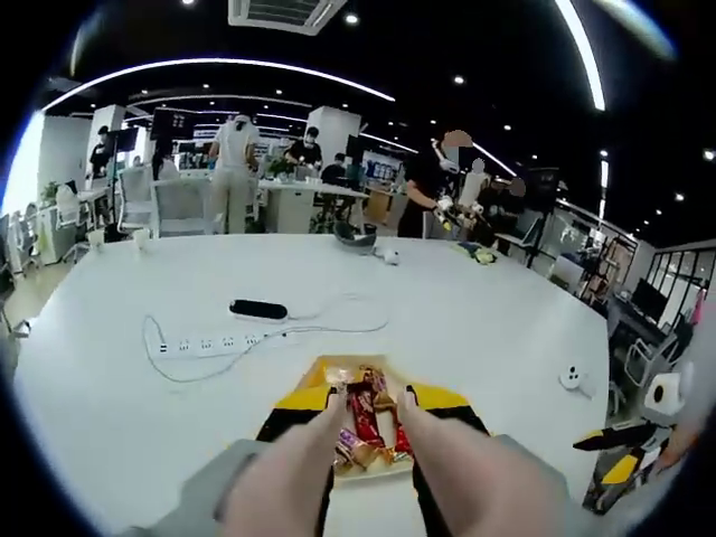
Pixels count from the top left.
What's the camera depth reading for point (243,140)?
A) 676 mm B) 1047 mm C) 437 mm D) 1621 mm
D) 1621 mm
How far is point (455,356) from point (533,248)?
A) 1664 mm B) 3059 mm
A) 1664 mm
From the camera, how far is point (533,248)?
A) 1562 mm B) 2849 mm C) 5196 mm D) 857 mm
A) 1562 mm
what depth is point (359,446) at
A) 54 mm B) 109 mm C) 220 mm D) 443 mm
C) 220 mm
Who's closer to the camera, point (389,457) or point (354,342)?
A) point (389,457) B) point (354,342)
A) point (389,457)
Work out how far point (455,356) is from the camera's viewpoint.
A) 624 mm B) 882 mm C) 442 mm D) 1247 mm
C) 442 mm
